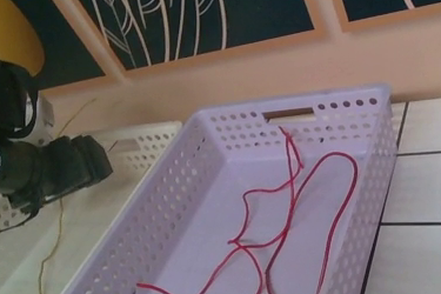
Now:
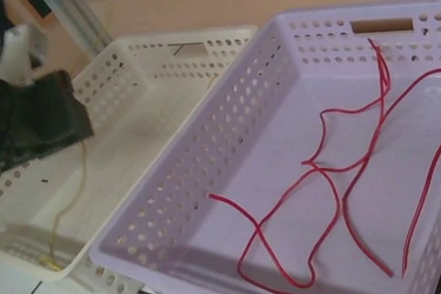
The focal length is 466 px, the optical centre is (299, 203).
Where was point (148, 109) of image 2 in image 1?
[88, 202]
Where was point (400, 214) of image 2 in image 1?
[315, 281]
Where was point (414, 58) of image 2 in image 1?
[320, 138]
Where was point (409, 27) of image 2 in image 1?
[312, 114]
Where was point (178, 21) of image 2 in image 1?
[113, 117]
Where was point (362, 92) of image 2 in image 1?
[280, 171]
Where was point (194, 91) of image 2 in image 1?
[130, 181]
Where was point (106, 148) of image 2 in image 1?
[48, 243]
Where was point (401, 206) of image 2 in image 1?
[315, 273]
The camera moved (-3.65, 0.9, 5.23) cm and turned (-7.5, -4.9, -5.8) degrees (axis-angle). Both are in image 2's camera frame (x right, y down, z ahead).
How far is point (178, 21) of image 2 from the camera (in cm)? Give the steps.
Same point in image 1: (113, 117)
Lens distortion: small
With the camera's turn undone = (113, 117) rotated by (7.5, 4.9, 5.8) degrees = (165, 39)
Shift in y = 39 - 21 = 18 px
Pixels from centre = 39 - 203 = -164 px
Depth = (focal length * move down - pixels from centre * move ahead) / shift = (466 * 0.9 - (-164) * 5.23) / 18 = (419.4 - (-857.72)) / 18 = 1277.12 / 18 = 71.0 cm
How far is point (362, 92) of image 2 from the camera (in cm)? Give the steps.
Same point in image 1: (280, 171)
Lens distortion: small
With the camera's turn undone = (280, 171) rotated by (7.5, 4.9, 5.8) degrees = (326, 109)
Shift in x = 326 - 362 = -36 px
Pixels from centre = 326 - 299 = 27 px
Depth = (focal length * move right - pixels from centre * move ahead) / shift = (466 * (-3.65) - 27 * 5.23) / (-36) = (-1700.9 - 141.21) / (-36) = -1842.11 / (-36) = 51.2 cm
